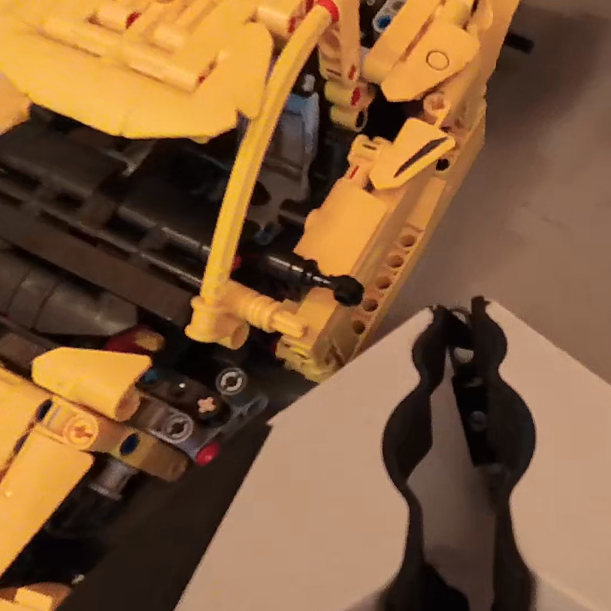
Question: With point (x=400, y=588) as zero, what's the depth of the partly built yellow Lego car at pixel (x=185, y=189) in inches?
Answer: 4.0 in

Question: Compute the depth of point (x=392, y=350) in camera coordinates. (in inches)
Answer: 4.4 in

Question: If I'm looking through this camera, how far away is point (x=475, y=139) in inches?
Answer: 7.6 in

